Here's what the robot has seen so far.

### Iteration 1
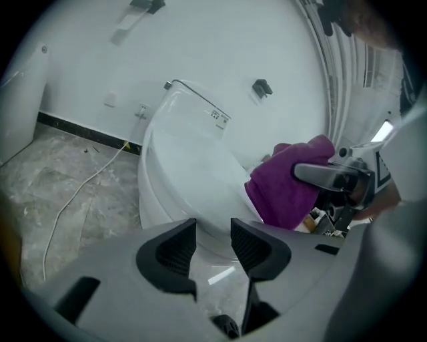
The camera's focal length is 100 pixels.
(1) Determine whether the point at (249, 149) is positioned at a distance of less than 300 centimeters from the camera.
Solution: Yes
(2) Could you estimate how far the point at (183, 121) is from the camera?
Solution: 43.6 centimeters
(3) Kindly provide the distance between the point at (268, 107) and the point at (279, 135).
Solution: 52.6 centimeters
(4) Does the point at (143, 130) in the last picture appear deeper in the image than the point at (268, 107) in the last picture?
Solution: No

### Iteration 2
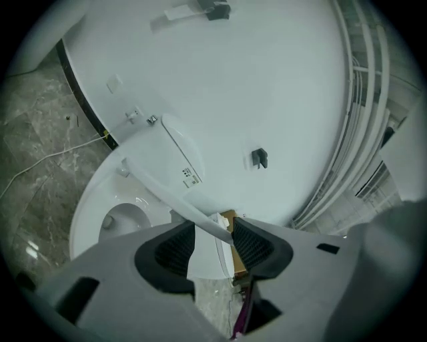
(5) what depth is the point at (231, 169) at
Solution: 90.3 centimeters
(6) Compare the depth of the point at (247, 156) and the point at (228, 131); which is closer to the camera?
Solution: The point at (228, 131)
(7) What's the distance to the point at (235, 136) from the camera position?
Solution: 71.1 centimeters
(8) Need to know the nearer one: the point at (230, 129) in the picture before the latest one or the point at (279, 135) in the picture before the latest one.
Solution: The point at (230, 129) in the picture before the latest one
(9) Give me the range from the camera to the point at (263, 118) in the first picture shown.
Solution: 97.0 centimeters
